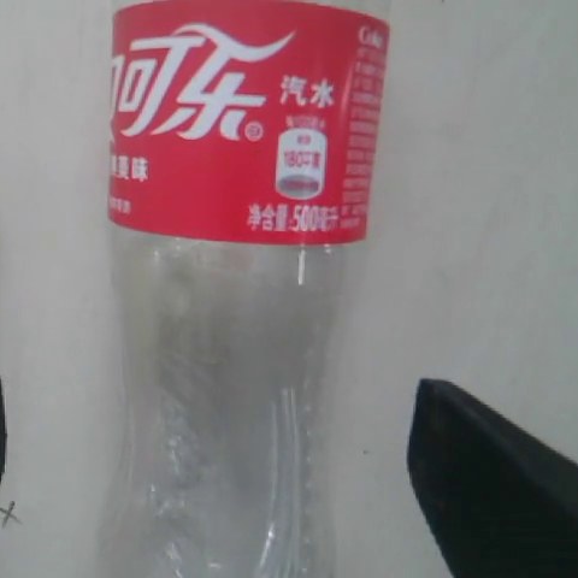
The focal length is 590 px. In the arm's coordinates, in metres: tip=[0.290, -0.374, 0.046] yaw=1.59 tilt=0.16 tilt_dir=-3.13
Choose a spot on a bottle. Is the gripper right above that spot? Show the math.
Bottle: pixel (229, 301)
Where the gripper would land: (213, 325)
Error right in the picture ≈ 0.005 m
Error up in the picture ≈ 0.007 m
Picture right, in the arm's axes = (cos(yaw), sin(yaw)) = (cos(1.59), sin(1.59)) = (-0.019, 1.000)
Picture up, in the arm's axes = (-sin(yaw), cos(yaw)) = (-1.000, -0.019)
Move = error right × picture right + error up × picture up = 0.005 × (-0.019, 1.000) + 0.007 × (-1.000, -0.019) = (-0.007, 0.005) m
Goal = tip + move = (0.290, -0.374) + (-0.007, 0.005) = (0.283, -0.369) m
Length of the move = √((-0.007)² + 0.005²) = 0.009 m
Lined up (within 0.02 m)? 0.009 < 0.02, so yes
